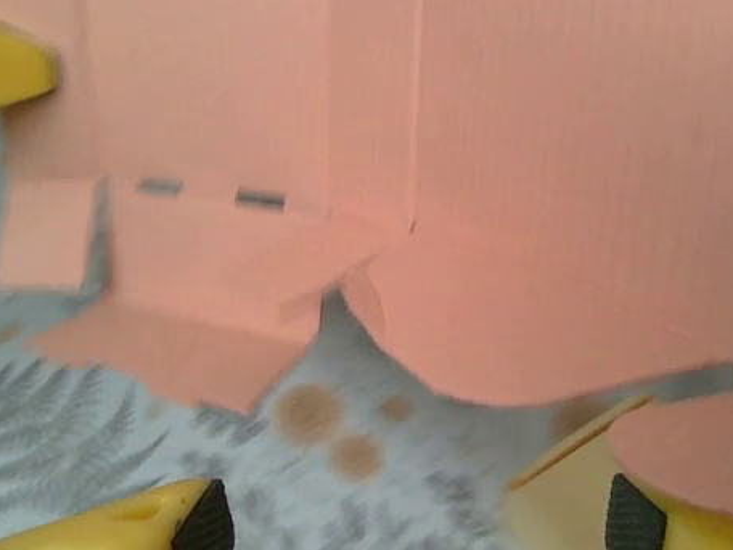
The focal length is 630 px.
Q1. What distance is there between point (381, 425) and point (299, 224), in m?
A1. 0.20

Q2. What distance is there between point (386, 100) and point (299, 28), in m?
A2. 0.04

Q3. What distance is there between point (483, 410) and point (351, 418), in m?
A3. 0.08

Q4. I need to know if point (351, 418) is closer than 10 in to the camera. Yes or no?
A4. No

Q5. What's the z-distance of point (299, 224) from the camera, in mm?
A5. 223

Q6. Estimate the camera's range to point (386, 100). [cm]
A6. 19

